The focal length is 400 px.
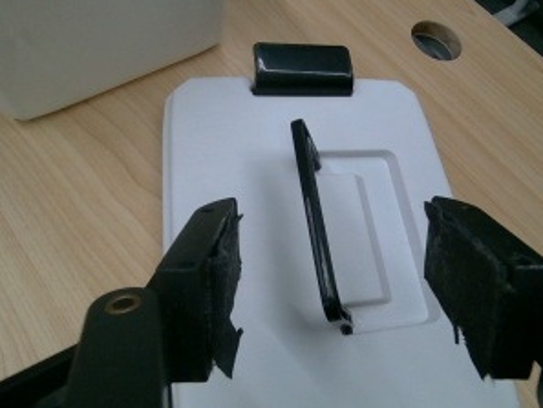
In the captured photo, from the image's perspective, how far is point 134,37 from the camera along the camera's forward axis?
247 mm

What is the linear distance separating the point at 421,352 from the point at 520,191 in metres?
0.166

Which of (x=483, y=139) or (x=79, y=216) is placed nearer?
(x=79, y=216)

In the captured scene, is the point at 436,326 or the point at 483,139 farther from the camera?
the point at 483,139

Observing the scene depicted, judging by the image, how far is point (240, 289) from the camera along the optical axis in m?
0.204

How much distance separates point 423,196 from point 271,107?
0.112 m

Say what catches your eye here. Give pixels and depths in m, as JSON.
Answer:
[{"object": "black handle", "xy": [315, 218], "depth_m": 0.184}]

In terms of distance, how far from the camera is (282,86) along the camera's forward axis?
259 mm

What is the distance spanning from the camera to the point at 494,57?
349 mm

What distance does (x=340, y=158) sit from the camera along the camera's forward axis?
0.826 feet

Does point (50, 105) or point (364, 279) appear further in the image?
point (50, 105)

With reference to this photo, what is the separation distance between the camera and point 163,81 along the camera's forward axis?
11.24 inches

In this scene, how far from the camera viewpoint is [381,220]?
238 millimetres

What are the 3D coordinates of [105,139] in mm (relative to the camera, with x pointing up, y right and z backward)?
(41, -105, -260)

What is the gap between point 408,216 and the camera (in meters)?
0.238

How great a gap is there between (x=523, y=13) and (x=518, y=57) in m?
1.288

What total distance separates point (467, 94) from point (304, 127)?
0.195 m

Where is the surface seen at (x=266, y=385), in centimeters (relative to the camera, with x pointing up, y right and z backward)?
(-8.5, -0.2, -18.7)
